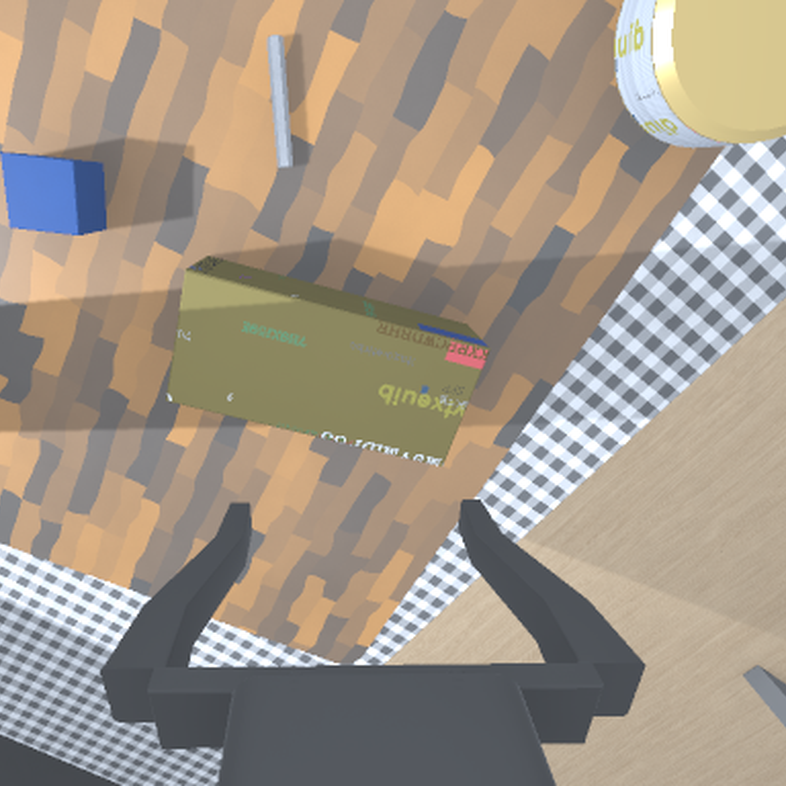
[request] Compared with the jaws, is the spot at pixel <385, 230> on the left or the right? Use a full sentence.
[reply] To bring the tool in line with the spot at pixel <385, 230>, nudge it right.
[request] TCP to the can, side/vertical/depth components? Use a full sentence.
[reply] For the tool tip to get to the can, move it 13.2 cm right, 14.2 cm up and 6.6 cm forward.
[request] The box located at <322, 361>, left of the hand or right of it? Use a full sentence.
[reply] Relative to my fingers, the box located at <322, 361> is on my left.
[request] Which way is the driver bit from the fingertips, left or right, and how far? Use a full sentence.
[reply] Relative to the jaws, the side-to-side position of the driver bit is 2.9 cm left.
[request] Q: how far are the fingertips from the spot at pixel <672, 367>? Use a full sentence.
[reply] Measured from the fingertips, the spot at pixel <672, 367> is 19.4 cm away.
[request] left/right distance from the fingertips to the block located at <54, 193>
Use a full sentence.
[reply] The left/right gap between the gripper fingers and the block located at <54, 193> measures 11.8 cm left.
